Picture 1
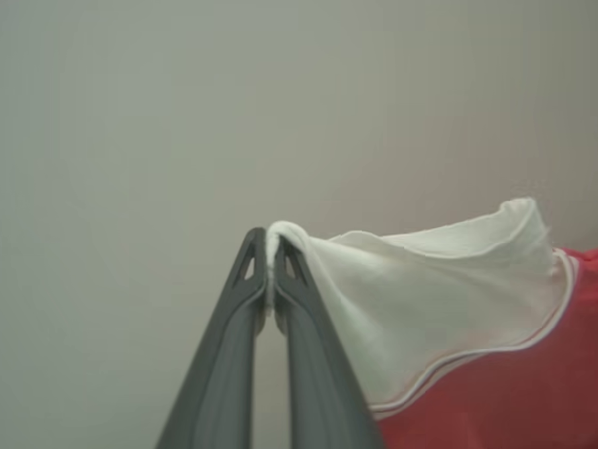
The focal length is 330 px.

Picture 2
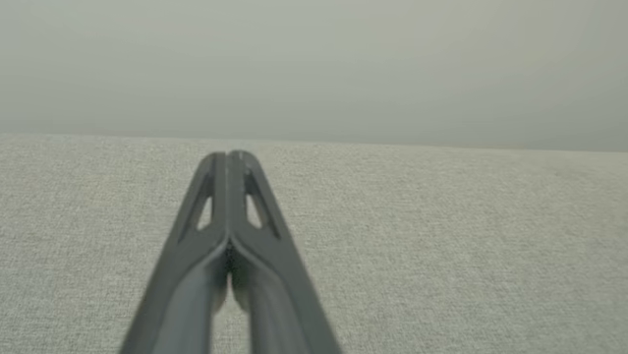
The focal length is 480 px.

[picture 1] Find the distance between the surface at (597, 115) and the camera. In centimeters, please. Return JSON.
{"value_cm": 30.4}
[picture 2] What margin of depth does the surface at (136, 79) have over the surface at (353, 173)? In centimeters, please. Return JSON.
{"value_cm": 19.9}
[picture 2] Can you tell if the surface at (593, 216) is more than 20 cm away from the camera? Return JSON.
{"value": true}
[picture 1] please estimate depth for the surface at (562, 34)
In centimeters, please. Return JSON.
{"value_cm": 27.0}
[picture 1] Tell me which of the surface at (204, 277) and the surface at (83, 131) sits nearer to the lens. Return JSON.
{"value": "surface at (83, 131)"}
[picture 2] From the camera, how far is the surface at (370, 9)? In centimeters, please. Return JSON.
{"value_cm": 63.6}
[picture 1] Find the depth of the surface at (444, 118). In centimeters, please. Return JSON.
{"value_cm": 27.5}
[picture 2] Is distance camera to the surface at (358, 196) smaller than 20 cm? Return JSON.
{"value": false}
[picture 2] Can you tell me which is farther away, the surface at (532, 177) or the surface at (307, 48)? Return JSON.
{"value": "surface at (307, 48)"}
